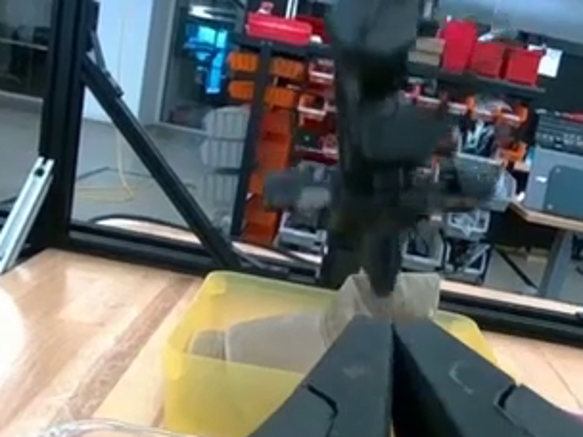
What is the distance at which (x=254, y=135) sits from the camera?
2505 mm

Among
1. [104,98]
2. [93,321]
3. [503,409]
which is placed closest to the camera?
[503,409]

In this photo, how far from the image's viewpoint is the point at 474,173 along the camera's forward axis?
480mm

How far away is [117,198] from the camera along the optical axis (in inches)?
139.90

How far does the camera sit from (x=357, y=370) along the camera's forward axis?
7.5 cm

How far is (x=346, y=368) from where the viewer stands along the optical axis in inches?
2.98

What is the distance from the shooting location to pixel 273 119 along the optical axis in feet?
8.320

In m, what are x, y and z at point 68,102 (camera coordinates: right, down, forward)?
(-0.253, -0.132, 0.717)

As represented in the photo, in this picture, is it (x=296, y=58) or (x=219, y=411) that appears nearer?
(x=219, y=411)

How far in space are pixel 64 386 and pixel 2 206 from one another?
40.3cm

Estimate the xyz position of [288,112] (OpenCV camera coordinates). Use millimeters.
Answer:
(-7, -431, 2512)

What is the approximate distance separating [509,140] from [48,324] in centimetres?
192.8

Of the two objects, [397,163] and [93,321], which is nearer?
[397,163]

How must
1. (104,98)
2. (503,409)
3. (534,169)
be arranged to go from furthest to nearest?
(534,169), (104,98), (503,409)

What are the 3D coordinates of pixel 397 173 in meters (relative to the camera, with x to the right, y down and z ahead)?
(0.078, -0.033, 0.445)

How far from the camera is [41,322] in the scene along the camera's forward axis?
22.08 inches

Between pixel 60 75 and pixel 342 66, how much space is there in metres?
0.402

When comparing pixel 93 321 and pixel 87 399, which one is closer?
pixel 87 399

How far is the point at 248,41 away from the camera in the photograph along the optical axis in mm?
2598

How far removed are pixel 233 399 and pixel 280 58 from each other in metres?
2.246

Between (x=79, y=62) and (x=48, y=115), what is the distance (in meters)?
0.071

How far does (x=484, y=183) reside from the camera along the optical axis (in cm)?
48.1

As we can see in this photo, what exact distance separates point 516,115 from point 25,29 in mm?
3907
